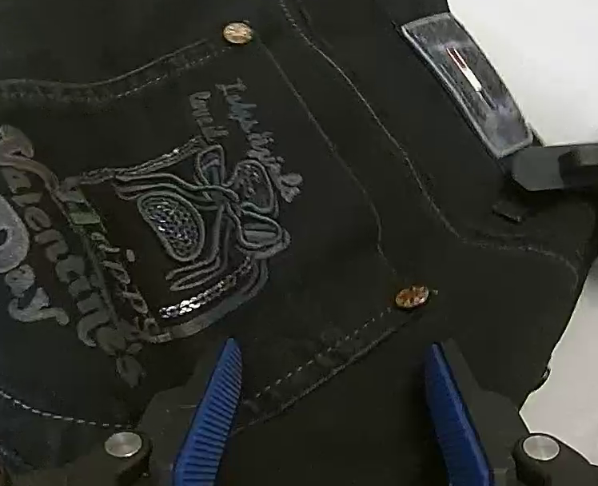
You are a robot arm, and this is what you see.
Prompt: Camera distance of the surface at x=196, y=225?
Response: 130 millimetres

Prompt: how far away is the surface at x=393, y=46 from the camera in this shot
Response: 193 millimetres

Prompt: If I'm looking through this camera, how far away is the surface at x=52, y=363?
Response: 104 millimetres

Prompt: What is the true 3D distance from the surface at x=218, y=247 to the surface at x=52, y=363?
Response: 53 millimetres

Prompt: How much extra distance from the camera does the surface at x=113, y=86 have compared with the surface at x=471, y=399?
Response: 56 millimetres

